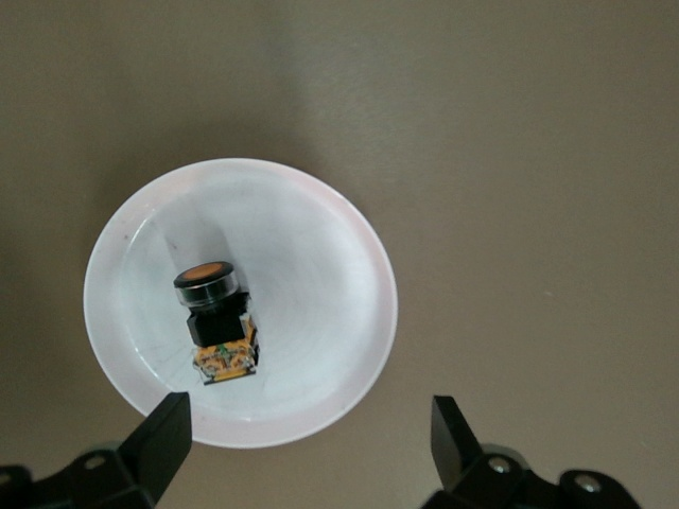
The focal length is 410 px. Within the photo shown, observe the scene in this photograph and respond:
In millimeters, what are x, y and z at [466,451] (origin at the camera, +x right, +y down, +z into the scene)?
(35, 55, 114)

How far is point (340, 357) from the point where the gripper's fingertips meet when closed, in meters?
0.11

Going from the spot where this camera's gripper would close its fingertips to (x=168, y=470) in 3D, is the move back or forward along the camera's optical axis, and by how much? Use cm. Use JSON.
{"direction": "back", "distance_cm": 3.4}

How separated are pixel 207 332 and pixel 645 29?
316 millimetres

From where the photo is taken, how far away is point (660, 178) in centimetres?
26.9

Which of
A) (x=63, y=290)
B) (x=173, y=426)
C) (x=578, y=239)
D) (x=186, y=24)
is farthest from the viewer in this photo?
(x=578, y=239)

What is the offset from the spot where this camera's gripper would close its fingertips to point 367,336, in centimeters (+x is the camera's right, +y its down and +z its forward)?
(2.7, -0.8, 10.2)

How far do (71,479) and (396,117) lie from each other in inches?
8.77

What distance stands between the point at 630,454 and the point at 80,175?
439mm

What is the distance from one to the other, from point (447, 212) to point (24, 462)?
0.33 meters

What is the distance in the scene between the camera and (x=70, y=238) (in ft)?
0.80

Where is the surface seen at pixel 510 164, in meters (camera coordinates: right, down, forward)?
(0.106, -0.058, 0.258)

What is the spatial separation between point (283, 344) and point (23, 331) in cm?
16.1

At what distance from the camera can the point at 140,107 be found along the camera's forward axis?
230 millimetres

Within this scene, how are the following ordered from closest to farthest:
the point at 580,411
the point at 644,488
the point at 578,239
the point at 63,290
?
the point at 63,290 → the point at 578,239 → the point at 580,411 → the point at 644,488

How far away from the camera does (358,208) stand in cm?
25.6

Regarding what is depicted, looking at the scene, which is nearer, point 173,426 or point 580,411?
point 173,426

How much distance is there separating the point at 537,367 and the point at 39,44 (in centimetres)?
36.7

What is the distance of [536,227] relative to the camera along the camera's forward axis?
26.9 cm

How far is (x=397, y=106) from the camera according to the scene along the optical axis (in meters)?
0.24

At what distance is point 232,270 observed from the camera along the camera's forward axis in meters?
0.24

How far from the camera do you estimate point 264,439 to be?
10.58 inches

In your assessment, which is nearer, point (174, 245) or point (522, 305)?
point (174, 245)

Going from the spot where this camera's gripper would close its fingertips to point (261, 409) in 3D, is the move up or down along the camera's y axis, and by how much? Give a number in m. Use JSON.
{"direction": "down", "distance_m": 0.043}

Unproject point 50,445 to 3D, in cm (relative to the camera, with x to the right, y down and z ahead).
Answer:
(-19.6, 12.7, 27.3)

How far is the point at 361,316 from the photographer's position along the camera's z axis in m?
0.26
